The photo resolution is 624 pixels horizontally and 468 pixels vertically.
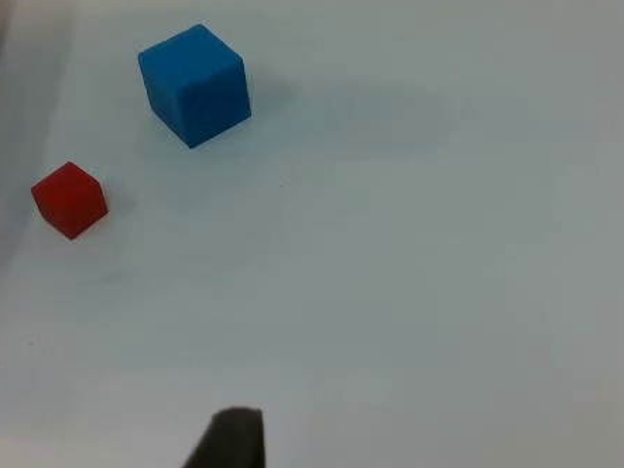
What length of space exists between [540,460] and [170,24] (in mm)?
413

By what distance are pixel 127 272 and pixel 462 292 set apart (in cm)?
19.0

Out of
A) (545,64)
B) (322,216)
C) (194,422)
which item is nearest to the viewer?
(194,422)

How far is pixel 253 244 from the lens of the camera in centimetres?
50.2

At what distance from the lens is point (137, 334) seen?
1.528ft

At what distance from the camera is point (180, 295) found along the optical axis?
0.481m

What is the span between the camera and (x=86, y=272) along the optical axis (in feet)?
1.625

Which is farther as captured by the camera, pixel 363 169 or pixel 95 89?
pixel 95 89

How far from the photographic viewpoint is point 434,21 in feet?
2.066

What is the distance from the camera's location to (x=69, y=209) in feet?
1.632

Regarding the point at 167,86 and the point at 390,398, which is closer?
the point at 390,398

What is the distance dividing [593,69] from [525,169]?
109 millimetres

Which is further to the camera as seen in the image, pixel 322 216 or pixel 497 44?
pixel 497 44

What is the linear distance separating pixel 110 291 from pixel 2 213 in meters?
0.099

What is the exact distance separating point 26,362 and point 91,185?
0.110 meters

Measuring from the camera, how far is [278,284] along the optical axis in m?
0.483

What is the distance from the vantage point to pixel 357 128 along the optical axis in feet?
1.843

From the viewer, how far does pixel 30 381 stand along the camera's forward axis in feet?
1.477

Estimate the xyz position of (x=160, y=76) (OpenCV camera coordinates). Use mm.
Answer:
(-94, -97, 530)

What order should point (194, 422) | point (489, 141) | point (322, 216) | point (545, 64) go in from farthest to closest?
point (545, 64)
point (489, 141)
point (322, 216)
point (194, 422)

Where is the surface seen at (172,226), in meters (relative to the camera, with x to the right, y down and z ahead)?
(-0.084, -0.005, 0.515)

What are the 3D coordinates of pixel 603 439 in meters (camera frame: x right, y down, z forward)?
(0.138, 0.098, 0.414)

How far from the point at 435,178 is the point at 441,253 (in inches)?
2.33
